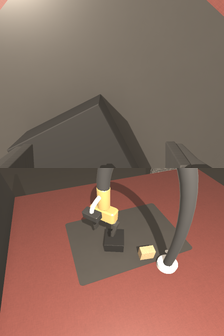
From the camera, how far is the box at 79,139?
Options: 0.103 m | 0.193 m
0.193 m
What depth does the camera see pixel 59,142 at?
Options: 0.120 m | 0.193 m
0.193 m
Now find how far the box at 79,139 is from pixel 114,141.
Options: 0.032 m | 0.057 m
0.032 m
